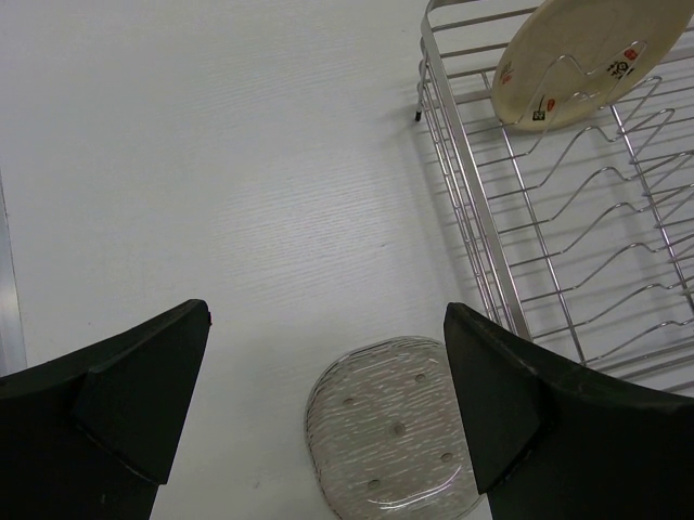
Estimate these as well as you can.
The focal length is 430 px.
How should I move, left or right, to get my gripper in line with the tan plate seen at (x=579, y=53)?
right
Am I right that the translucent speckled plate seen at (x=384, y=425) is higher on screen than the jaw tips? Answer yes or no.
no
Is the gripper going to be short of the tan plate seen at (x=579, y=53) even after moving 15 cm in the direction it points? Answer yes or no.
yes
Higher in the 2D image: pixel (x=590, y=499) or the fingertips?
the fingertips
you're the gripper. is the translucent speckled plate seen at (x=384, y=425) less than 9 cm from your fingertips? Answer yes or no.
no
